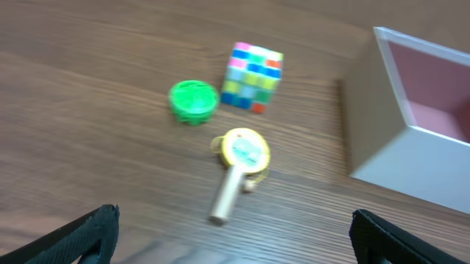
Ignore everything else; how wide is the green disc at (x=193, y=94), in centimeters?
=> 5.5 cm
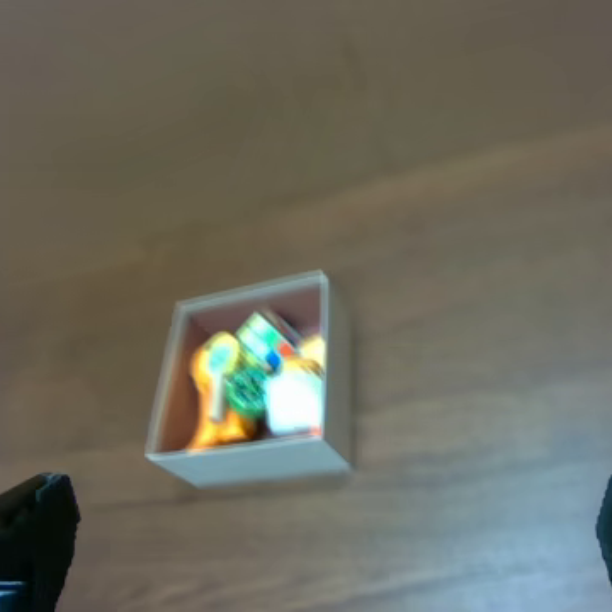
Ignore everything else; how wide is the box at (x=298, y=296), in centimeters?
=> 21.3 cm
